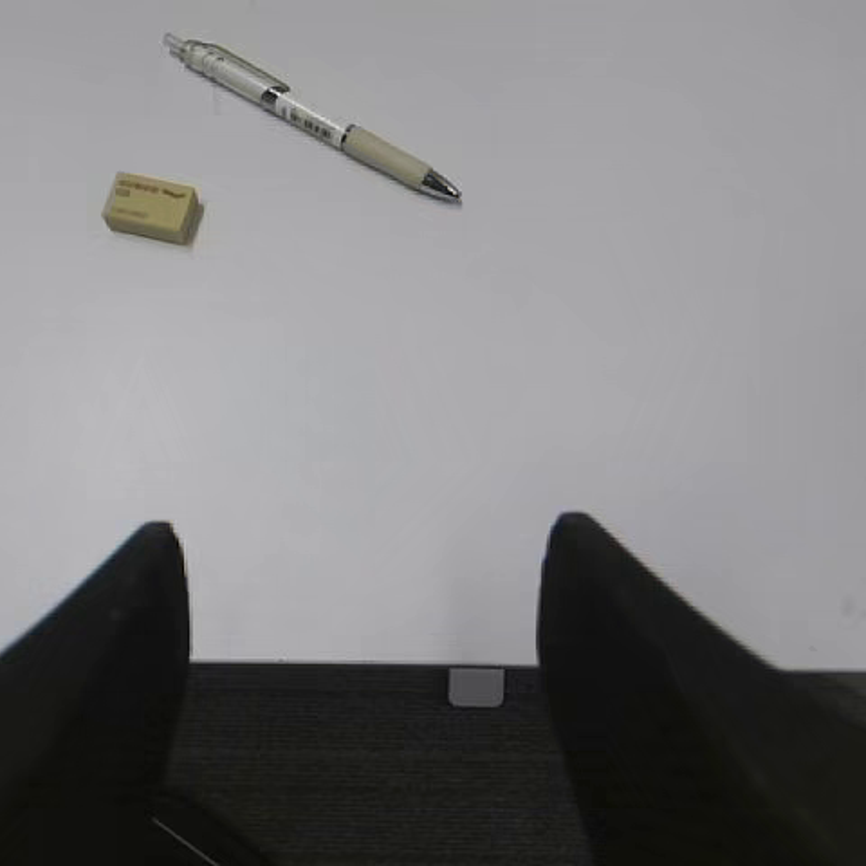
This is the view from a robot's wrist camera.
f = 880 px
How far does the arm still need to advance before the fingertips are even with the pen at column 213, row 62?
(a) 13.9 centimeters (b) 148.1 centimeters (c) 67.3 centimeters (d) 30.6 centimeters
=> d
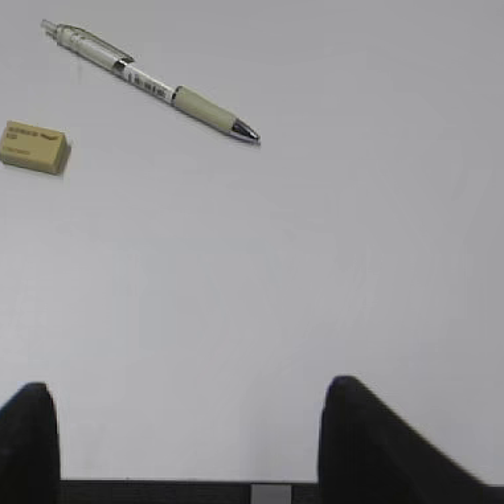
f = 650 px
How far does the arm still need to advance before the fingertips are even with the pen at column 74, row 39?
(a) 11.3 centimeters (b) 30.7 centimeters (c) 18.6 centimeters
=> b
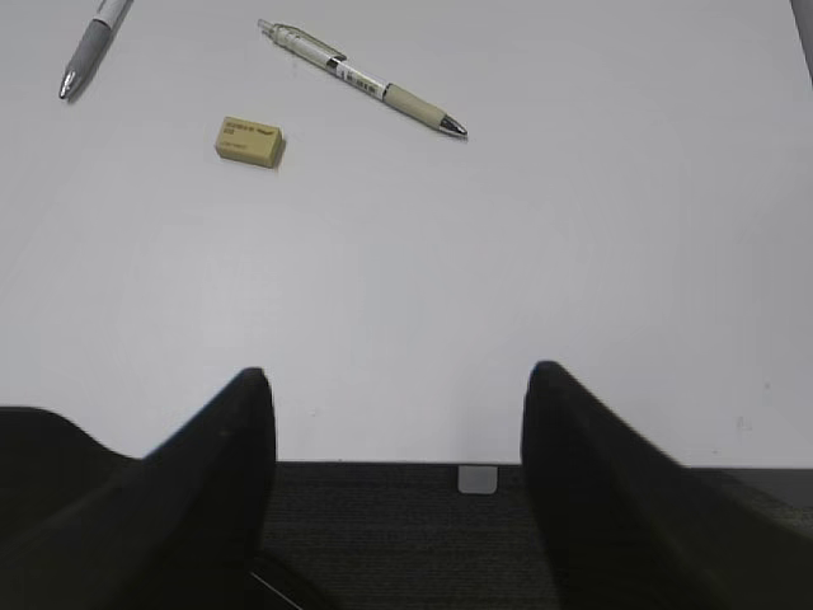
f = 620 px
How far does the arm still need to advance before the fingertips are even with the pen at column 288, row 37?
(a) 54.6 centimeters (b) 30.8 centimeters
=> b
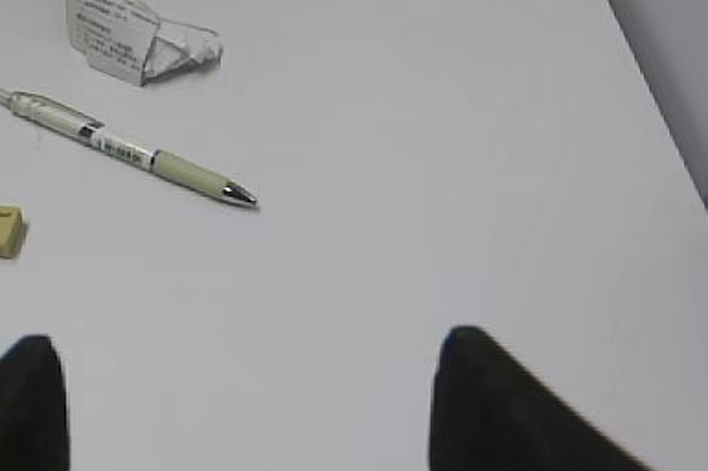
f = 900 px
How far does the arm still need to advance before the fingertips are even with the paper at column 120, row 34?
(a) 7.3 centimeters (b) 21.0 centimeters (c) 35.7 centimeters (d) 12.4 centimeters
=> c
